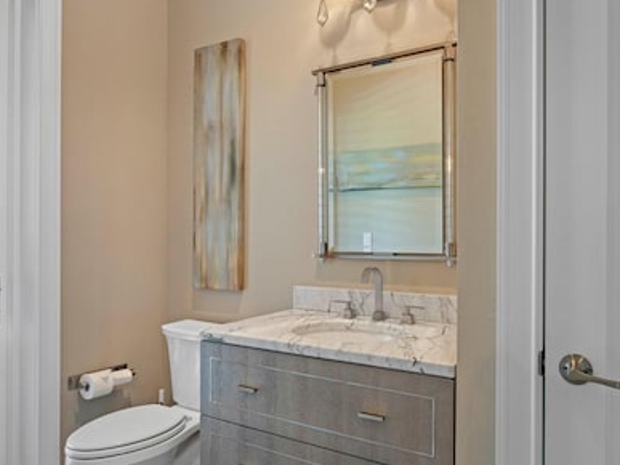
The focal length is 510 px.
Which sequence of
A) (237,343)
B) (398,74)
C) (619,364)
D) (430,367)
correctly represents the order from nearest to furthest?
(619,364)
(430,367)
(237,343)
(398,74)

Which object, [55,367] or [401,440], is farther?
[55,367]

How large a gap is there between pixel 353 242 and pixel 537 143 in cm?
113

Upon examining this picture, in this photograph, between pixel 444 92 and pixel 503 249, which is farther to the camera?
pixel 444 92

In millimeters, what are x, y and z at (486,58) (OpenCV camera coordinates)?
(406, -398, 1163)

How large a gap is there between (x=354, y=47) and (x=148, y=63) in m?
1.15

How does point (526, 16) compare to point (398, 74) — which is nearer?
point (526, 16)

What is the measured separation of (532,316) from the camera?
108 centimetres

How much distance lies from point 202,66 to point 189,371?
1.49 m

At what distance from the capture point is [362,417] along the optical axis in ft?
4.73

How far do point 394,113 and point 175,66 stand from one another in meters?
1.34

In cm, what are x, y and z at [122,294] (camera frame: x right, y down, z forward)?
(-91, 30, 256)

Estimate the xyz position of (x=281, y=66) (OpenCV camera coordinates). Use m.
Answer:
(-0.13, -0.76, 2.38)

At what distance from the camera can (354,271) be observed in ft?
7.06

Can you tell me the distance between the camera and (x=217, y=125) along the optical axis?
2.57 metres

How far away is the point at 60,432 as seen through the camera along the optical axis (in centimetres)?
226

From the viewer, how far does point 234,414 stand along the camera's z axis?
172 cm

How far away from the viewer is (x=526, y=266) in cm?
109

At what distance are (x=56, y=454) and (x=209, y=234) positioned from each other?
1146 millimetres

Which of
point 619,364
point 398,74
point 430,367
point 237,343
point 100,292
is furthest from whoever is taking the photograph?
point 100,292

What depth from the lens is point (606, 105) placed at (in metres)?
1.01

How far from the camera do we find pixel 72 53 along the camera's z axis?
232 cm

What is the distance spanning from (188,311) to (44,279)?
2.38 ft
